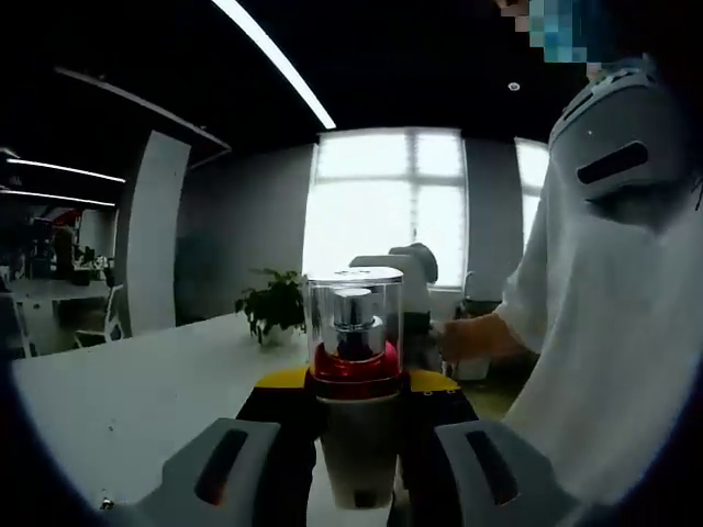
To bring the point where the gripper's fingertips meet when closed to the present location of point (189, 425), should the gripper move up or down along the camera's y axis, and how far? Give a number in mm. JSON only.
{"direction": "down", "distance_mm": 343}

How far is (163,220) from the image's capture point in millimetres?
2067

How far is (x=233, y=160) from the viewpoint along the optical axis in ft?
9.23

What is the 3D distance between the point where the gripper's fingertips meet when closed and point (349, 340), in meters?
0.04

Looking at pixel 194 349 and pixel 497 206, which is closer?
pixel 194 349

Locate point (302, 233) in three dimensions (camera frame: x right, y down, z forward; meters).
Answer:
(-0.606, -0.340, 2.584)

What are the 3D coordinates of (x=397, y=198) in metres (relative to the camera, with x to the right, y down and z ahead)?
(0.442, -0.698, 2.401)

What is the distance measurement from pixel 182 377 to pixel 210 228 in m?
2.89

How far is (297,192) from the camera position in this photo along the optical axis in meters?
2.60

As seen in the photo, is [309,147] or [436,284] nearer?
[436,284]

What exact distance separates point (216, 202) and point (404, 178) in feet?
8.46

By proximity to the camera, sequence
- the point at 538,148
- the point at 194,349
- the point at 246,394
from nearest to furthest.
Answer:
the point at 246,394
the point at 194,349
the point at 538,148

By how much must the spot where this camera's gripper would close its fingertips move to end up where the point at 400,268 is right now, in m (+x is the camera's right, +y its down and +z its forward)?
(0.038, -0.046, 0.056)

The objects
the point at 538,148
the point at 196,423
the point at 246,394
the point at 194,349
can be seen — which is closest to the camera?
the point at 196,423

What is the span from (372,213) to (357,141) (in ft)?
3.02

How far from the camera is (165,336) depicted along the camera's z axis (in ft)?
2.63

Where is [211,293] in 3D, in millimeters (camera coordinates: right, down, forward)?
(-2053, 434, 2826)

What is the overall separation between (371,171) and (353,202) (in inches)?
16.19

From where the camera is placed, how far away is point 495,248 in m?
2.10

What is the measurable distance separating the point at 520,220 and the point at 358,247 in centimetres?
183.7

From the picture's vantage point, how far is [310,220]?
2614 mm

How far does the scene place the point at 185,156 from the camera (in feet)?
7.19

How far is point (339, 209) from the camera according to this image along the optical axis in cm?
254.6

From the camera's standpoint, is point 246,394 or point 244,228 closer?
point 246,394

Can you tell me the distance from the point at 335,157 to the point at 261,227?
1234 mm

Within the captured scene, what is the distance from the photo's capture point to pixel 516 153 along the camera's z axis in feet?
6.51

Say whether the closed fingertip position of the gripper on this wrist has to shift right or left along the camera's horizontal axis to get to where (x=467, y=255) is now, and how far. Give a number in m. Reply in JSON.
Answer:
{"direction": "right", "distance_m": 1.144}
